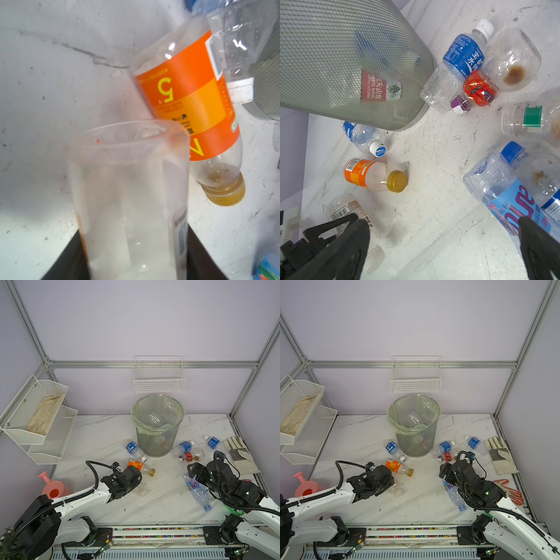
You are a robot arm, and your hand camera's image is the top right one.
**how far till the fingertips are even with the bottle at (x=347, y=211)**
16.4 centimeters

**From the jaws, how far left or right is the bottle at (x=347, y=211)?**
19.1 centimeters to the left

